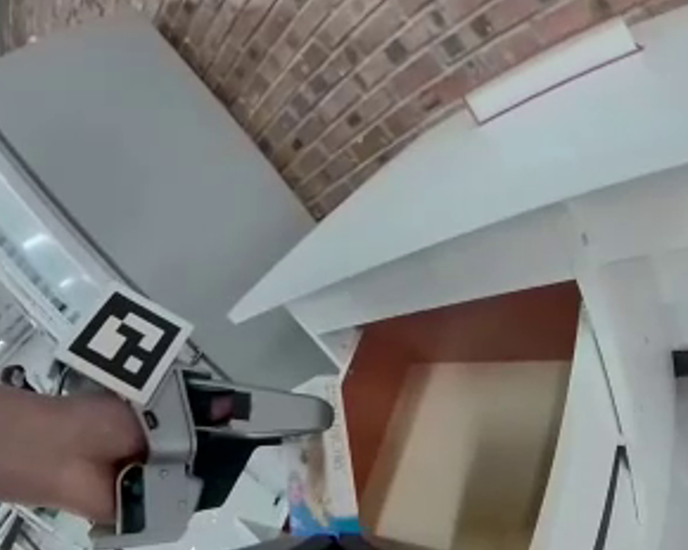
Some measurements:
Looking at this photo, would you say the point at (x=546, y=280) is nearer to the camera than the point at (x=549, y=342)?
Yes.
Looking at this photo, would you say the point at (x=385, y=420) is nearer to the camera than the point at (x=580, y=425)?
No.
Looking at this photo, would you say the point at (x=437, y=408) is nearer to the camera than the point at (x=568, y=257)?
No.
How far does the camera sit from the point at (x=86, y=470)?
6.0 inches.
